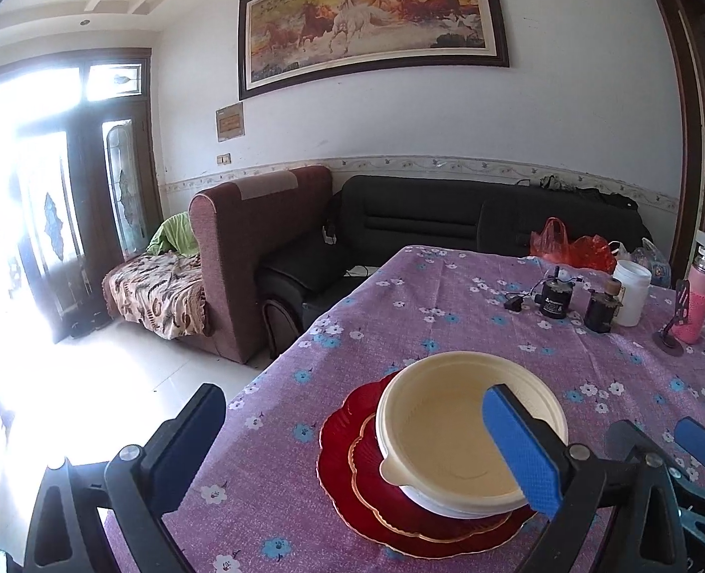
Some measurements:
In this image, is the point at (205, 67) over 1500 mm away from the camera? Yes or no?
yes
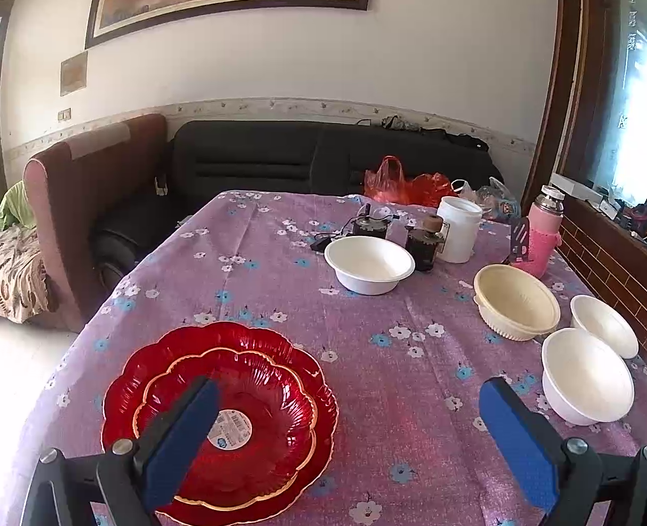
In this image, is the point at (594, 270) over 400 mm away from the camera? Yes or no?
yes
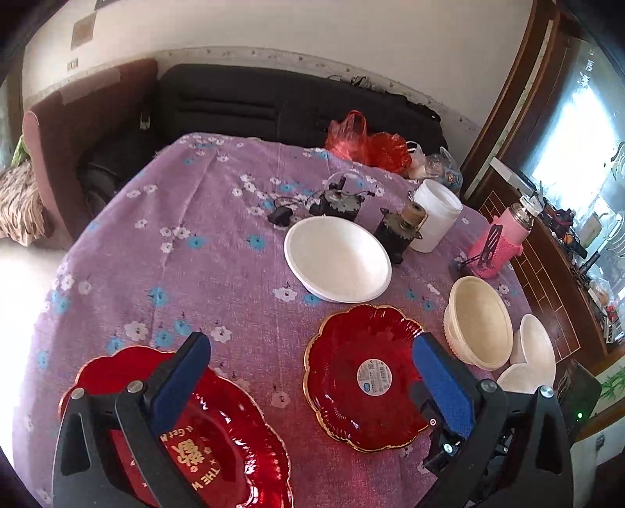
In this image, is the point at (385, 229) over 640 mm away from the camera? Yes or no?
no
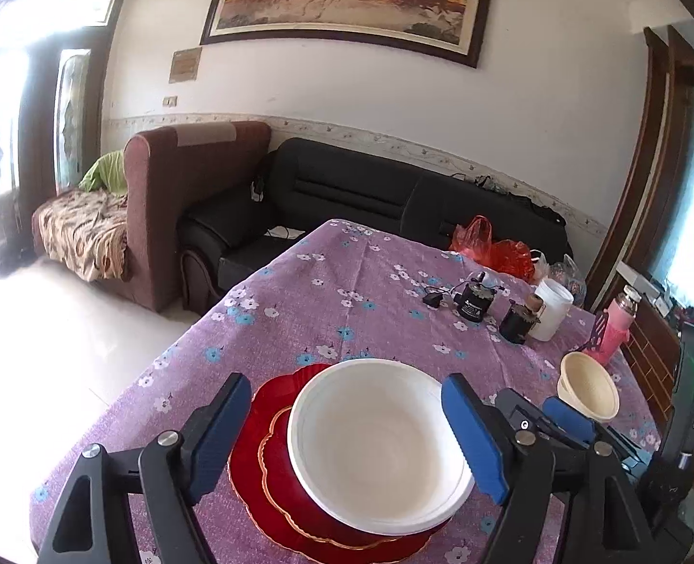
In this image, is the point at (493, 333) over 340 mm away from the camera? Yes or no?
yes
